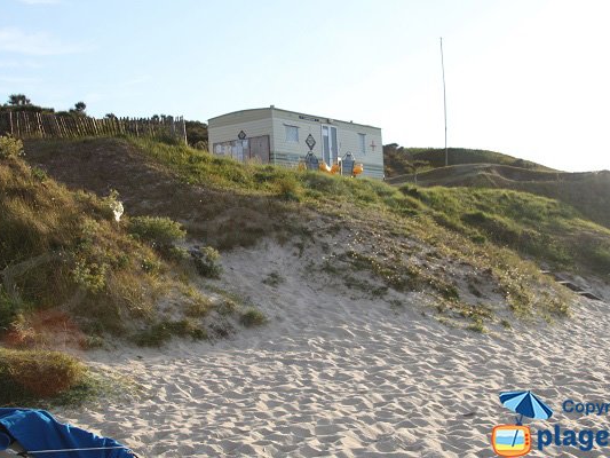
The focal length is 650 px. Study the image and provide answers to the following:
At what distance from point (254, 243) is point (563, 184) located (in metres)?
18.2

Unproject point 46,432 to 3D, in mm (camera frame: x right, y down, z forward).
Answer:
(-1695, 1332, 4258)

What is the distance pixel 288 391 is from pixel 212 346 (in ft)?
5.82

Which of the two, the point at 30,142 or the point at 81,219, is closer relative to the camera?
the point at 81,219

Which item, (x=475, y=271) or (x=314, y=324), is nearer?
(x=314, y=324)

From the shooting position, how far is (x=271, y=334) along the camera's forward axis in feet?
29.1

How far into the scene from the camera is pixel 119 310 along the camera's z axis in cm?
811

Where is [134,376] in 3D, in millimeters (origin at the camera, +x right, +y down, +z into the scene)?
(-1776, 1532, 6755)

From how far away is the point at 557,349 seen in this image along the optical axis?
9.78m

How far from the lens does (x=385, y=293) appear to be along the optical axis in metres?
11.0

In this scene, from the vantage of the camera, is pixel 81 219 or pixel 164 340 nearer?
pixel 164 340

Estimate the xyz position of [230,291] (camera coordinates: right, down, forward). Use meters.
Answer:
(-1.15, 0.96, 9.97)

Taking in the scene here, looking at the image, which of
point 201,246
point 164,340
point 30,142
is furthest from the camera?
point 30,142

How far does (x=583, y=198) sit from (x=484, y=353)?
18.2 metres

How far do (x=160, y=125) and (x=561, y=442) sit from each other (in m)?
14.1

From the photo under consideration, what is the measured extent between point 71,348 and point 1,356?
1224 millimetres

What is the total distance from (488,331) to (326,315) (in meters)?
2.59

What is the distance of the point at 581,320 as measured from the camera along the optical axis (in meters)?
12.5

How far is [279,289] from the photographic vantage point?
1054cm

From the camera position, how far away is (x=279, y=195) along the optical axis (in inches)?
552

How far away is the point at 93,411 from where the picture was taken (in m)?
5.75

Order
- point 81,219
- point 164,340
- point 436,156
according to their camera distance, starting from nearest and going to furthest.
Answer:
point 164,340
point 81,219
point 436,156

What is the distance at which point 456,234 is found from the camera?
16.5m
